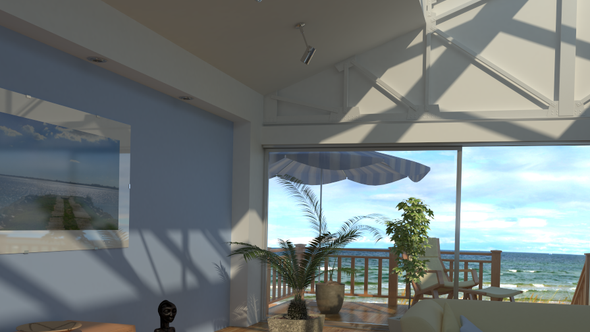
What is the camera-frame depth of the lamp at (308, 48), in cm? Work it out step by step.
Edge pixels: (301, 22), (308, 64)
Real size across the view ≈ 37.7 cm
Size in pixels = √((308 - 301)² + (64 - 22)²) = 43 px
Focal length ≈ 580 px
Distance = focal length × real size / size in pixels = 580 × 37.7 / 43 = 508.5 cm
